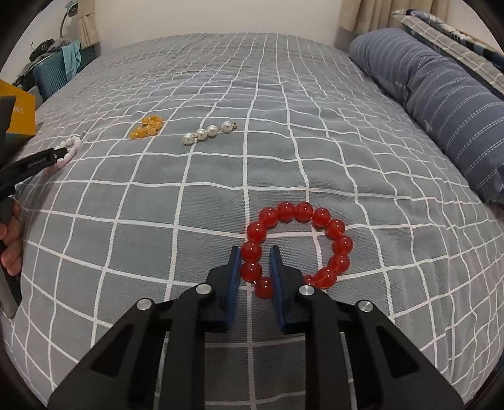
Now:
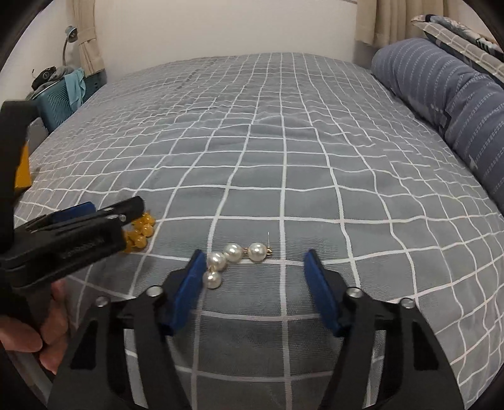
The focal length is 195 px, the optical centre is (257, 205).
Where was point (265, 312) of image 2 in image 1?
[233, 152]
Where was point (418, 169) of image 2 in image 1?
[364, 115]
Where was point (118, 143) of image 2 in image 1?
[125, 93]
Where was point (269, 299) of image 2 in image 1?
[235, 147]
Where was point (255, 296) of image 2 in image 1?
[227, 146]
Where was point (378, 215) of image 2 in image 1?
[317, 125]
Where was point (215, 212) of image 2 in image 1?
[205, 116]
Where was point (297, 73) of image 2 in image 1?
[278, 50]
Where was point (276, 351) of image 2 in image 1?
[238, 171]
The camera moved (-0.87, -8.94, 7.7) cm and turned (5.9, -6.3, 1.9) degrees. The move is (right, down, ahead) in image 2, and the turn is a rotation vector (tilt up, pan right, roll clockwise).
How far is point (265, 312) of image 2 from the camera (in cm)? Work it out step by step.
Same point in image 1: (233, 152)
Lens distortion: too large to triangulate
Depth by eye ≈ 9.8 cm
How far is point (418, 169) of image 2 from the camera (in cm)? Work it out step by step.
Same point in image 1: (364, 115)
Lens distortion: too large to triangulate
Depth by eye ≈ 20.4 cm
